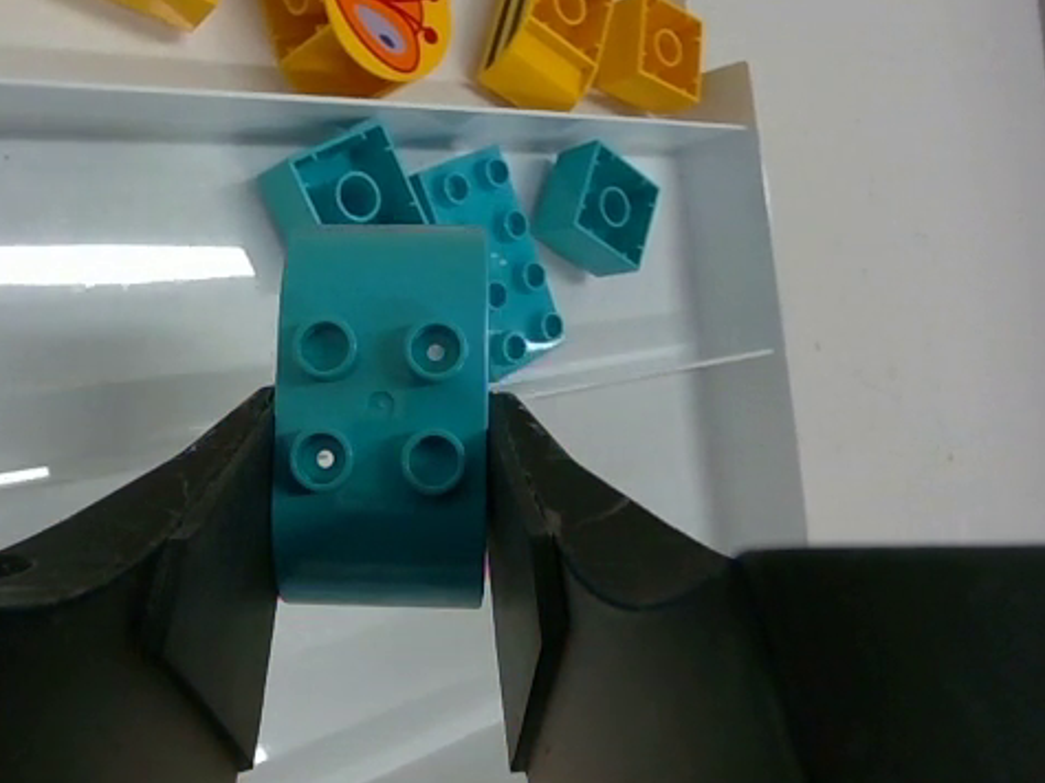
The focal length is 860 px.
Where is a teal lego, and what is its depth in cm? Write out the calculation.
Location: (381, 324)
Edges: (377, 602), (384, 226)
Size in pixels = √((384 − 377)² + (602 − 226)²) = 376 px
True size ≈ 5.7 cm
Distance = focal length × true size / size in pixels = 860 × 5.7 / 376 = 13.0 cm
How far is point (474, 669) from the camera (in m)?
0.259
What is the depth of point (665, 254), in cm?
32.0
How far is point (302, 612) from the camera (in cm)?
22.9
